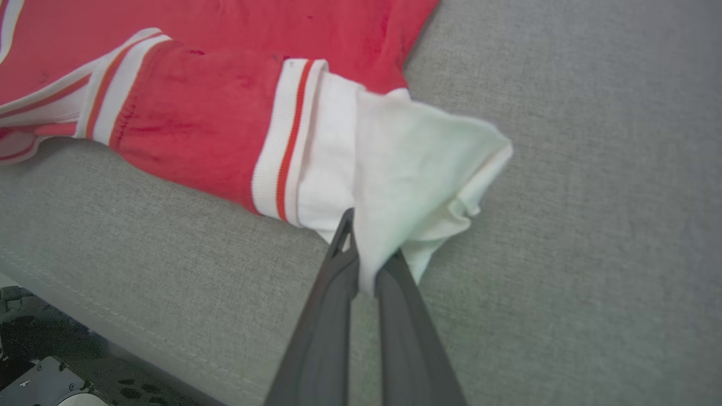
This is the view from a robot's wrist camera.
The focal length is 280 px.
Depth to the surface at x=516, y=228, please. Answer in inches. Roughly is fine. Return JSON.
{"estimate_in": 5}
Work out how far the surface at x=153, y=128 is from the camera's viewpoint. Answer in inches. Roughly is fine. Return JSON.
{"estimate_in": 6}
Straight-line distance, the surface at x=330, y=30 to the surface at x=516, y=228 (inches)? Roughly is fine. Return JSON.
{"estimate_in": 6}
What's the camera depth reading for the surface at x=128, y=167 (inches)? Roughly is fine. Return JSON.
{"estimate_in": 6}
